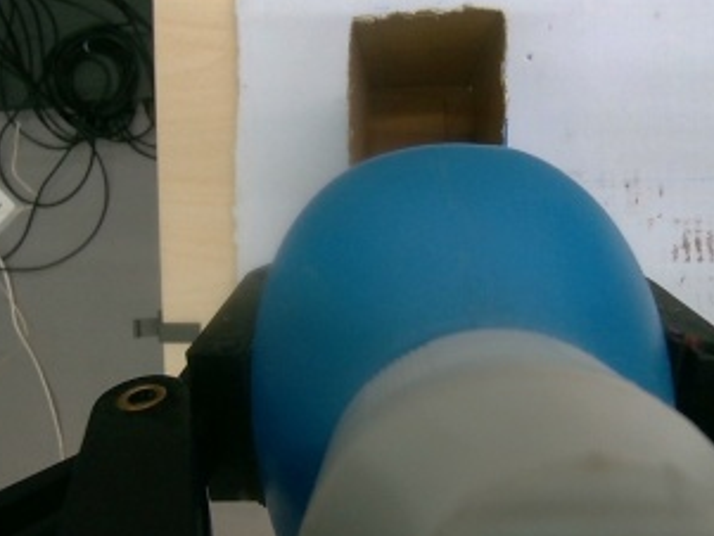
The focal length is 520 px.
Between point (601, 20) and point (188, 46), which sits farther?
point (188, 46)

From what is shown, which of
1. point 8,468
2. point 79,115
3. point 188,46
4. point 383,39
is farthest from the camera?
point 8,468

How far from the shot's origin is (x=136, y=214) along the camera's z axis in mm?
1257

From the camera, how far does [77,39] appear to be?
1.217m

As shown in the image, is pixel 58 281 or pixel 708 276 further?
pixel 58 281

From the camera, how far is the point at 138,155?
4.067 ft

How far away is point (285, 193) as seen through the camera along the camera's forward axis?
0.515 meters

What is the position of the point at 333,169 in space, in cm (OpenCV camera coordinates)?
(-2.2, -9.6, 50.6)

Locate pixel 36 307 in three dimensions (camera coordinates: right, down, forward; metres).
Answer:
(-0.781, 0.096, 1.311)

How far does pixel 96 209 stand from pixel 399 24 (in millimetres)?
1121

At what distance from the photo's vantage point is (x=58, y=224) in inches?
50.53

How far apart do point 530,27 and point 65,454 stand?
1.424 m

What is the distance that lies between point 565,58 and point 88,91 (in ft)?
3.712

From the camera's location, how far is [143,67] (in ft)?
3.957

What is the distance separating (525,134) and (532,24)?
0.102 m

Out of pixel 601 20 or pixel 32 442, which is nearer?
pixel 601 20

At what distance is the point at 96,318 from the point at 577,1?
1.239 m

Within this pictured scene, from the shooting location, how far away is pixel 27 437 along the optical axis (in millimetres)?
1346

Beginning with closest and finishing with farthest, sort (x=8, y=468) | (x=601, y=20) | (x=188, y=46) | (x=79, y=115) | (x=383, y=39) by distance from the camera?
1. (x=383, y=39)
2. (x=601, y=20)
3. (x=188, y=46)
4. (x=79, y=115)
5. (x=8, y=468)

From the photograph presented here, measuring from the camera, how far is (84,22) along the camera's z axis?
1.211 m

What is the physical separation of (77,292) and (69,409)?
11.56 inches

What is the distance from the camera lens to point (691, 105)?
45.5 cm

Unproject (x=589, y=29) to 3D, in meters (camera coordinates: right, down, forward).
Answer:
(0.218, -0.223, 0.463)
